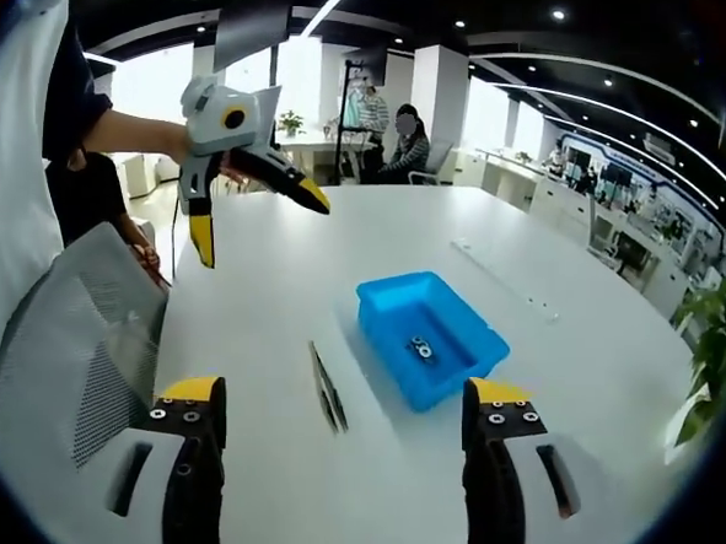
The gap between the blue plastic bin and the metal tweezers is 5.8 centimetres.
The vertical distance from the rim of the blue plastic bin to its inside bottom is 5.1 centimetres.
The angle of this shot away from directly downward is 56 degrees.
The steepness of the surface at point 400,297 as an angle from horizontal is 81 degrees.
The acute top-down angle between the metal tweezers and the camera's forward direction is 26 degrees.
